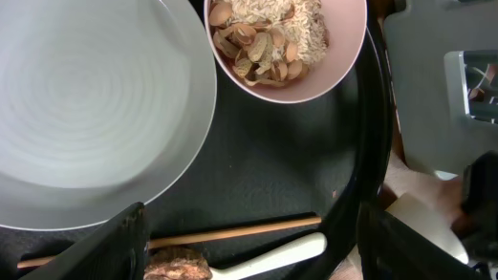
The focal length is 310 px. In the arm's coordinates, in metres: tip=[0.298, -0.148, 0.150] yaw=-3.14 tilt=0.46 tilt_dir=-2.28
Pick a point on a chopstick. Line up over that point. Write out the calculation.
Chopstick: pixel (234, 232)
Spot straight below the gripper: (192, 131)
Offset right in the picture: about 0.036 m
Offset up in the picture: about -0.093 m
Picture right, in the arm's axes = (cos(yaw), sin(yaw)) = (cos(-3.14), sin(-3.14)) = (-1.000, -0.002)
Picture up, in the arm's axes = (-sin(yaw), cos(yaw)) = (0.002, -1.000)
Move = offset right * picture right + offset up * picture up = 0.036 * (-1.000, -0.002) + (-0.093) * (0.002, -1.000) = (-0.036, 0.093) m
New position = tip + move = (0.298, -0.148) + (-0.036, 0.093) = (0.262, -0.055) m
Length of the move = sqrt((-0.036)^2 + 0.093^2) = 0.100 m
Lined up before moving (within 0.02 m)? 0.100 >= 0.02, so no
